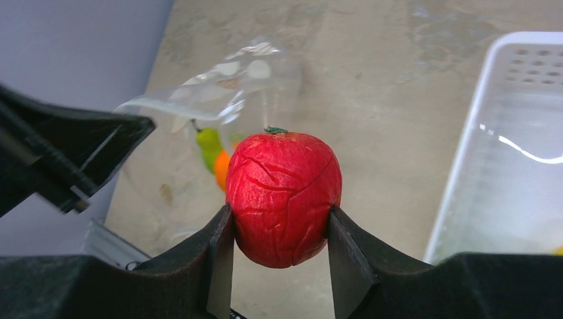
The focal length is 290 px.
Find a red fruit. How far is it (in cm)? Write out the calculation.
Position in the image: (284, 175)
Edges: (269, 266), (293, 132)
Apparent span = sqrt((293 - 269)^2 + (266 - 132)^2) = 136 px
Real span: about 6.3 cm
Distance = focal length * real span / apparent span = 290 * 6.3 / 136 = 13.4 cm
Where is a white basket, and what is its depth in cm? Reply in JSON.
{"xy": [501, 209], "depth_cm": 29.0}
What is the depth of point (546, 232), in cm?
26.9
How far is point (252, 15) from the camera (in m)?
0.52
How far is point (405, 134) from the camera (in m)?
0.35
